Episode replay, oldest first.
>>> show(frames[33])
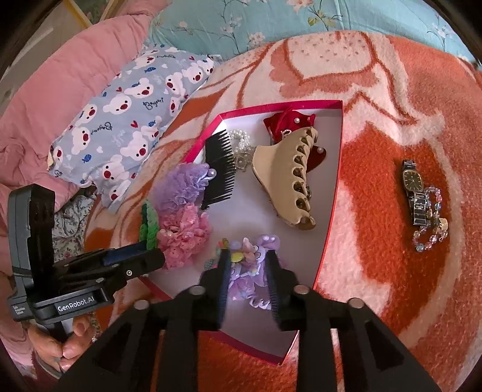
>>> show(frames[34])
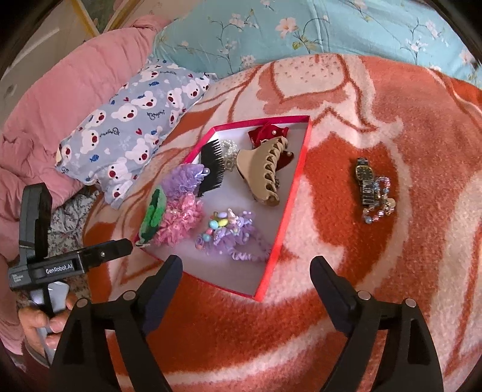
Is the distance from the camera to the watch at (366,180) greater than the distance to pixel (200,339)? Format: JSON {"estimate": true}
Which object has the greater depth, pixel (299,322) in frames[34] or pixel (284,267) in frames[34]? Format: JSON {"estimate": "pixel (284,267) in frames[34]"}
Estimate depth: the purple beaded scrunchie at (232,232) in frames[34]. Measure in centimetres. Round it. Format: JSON {"estimate_cm": 19}
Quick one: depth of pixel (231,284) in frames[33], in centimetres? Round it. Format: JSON {"estimate_cm": 13}
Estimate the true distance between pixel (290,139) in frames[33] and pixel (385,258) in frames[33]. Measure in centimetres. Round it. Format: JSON {"estimate_cm": 15}
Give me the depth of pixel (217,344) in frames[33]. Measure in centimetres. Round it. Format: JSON {"estimate_cm": 13}
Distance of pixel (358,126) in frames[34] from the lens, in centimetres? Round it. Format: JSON {"estimate_cm": 27}
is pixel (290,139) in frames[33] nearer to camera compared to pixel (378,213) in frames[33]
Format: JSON {"estimate": false}
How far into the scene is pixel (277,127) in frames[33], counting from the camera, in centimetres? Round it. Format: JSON {"estimate_cm": 21}
